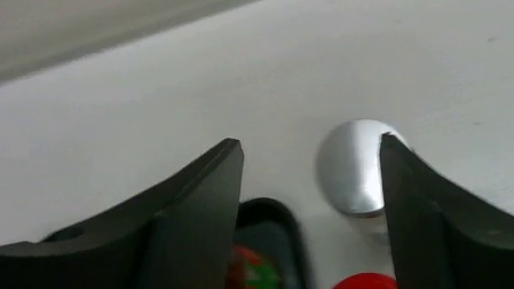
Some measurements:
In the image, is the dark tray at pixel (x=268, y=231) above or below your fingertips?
Below
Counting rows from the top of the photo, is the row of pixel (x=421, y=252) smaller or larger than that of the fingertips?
Larger
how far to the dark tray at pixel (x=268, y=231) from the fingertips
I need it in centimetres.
28.3 cm
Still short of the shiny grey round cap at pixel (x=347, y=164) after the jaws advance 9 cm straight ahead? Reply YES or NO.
NO
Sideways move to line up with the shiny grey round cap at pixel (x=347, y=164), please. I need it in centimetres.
Right 1.8 cm
